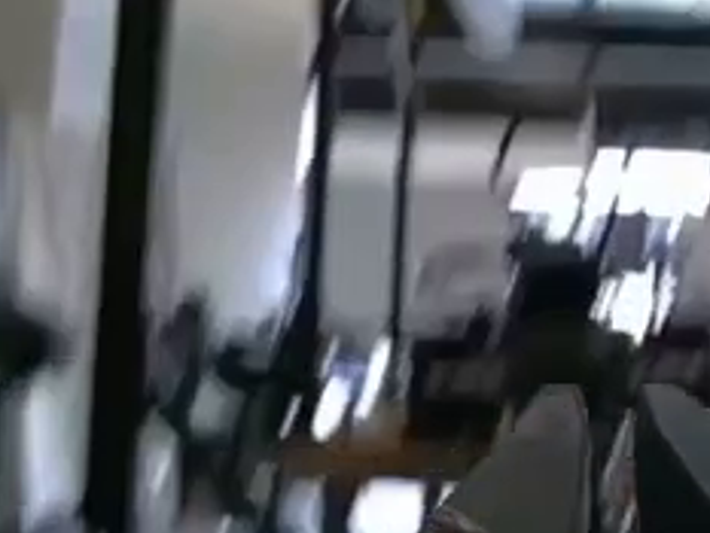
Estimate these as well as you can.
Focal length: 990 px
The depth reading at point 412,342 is 0.63 m.
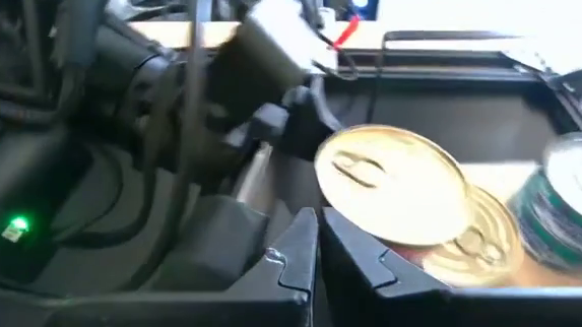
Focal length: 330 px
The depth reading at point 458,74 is 0.46 m.
